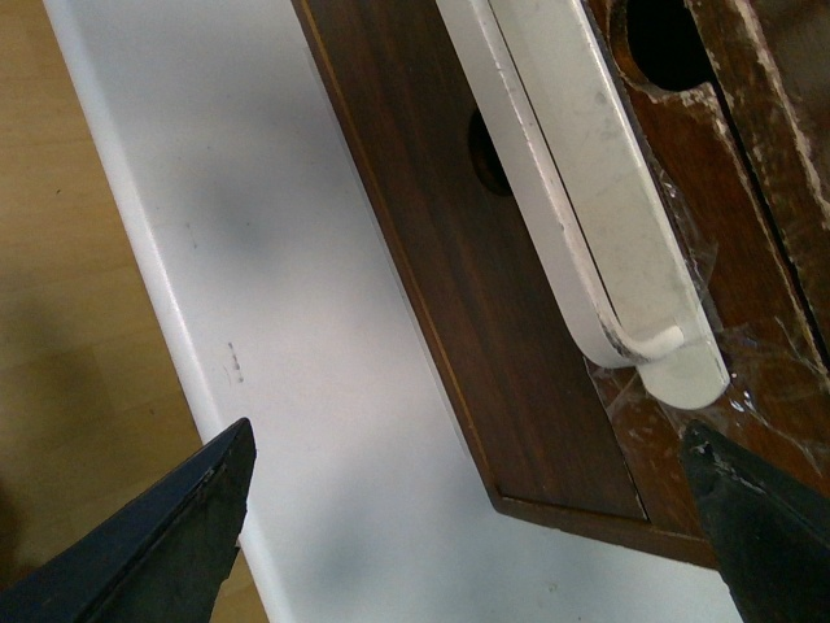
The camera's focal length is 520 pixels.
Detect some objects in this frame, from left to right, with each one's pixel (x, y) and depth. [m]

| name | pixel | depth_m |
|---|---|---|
| dark brown wooden box | [553, 440] | 0.236 |
| white plastic handle | [588, 197] | 0.165 |

